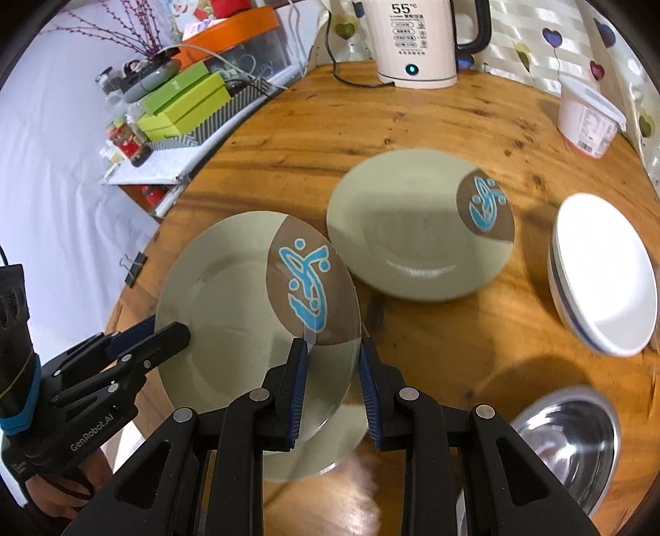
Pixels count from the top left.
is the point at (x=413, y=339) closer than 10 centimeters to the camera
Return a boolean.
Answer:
False
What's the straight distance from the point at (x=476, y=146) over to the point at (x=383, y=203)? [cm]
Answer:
14.6 centimeters
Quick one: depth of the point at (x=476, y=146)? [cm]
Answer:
21.9 centimeters
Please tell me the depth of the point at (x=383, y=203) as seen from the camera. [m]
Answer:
0.202 meters
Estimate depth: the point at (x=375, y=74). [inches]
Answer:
14.3 inches
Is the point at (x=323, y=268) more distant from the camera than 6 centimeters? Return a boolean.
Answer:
True
